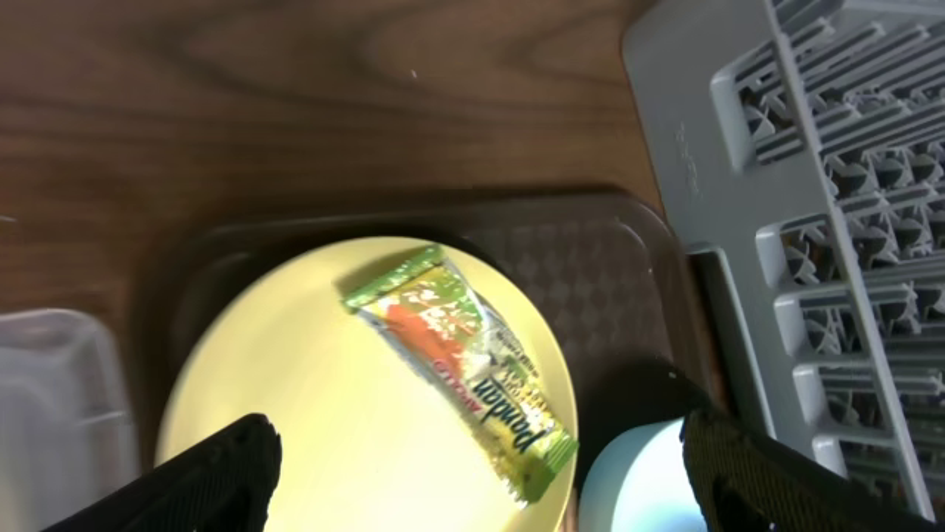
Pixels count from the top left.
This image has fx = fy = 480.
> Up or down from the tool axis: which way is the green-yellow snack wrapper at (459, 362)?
down
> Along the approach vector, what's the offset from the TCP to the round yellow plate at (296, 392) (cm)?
10.1
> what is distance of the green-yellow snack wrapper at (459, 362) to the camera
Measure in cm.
24.5
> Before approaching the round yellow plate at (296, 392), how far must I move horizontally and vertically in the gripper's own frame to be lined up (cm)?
left by 8.2 and down by 7.6
